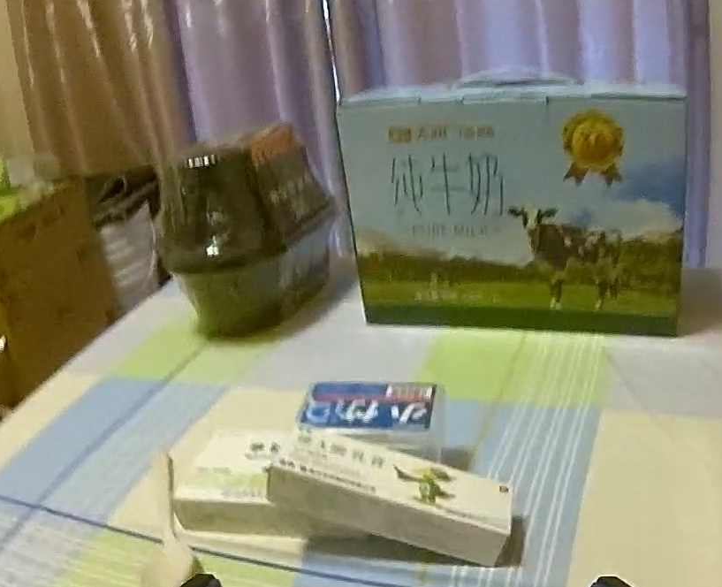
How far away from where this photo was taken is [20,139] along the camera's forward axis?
6.038ft

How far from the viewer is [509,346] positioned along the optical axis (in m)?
0.530

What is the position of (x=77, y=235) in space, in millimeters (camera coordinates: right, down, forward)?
(-620, -148, 1367)

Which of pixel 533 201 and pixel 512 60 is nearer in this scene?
pixel 533 201

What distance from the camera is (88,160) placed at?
6.045 feet

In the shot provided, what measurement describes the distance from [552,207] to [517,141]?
59 millimetres

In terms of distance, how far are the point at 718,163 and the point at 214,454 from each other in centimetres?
117.4

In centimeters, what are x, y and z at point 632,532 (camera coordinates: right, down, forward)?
(14.8, 12.6, 32.1)

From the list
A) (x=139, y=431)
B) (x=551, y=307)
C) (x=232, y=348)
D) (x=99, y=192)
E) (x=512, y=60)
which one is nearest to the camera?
(x=139, y=431)

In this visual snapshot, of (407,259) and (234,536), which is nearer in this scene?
(234,536)

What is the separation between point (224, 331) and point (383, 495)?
339 mm

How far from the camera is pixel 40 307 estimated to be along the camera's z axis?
4.010 ft

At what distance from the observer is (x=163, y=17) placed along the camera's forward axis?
1.534 m

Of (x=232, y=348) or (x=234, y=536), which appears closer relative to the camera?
(x=234, y=536)

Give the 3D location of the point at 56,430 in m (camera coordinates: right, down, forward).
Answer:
(-0.259, 0.105, 0.511)

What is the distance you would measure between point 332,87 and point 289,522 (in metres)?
1.280

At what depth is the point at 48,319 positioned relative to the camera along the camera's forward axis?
1243 millimetres

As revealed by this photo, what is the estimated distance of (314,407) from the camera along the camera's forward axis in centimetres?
38.0

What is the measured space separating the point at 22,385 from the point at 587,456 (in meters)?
1.097

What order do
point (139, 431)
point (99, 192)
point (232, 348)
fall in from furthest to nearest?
point (99, 192) > point (232, 348) > point (139, 431)

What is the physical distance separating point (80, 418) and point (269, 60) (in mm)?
1200

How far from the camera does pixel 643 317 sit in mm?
506

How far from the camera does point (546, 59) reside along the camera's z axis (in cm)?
132.9
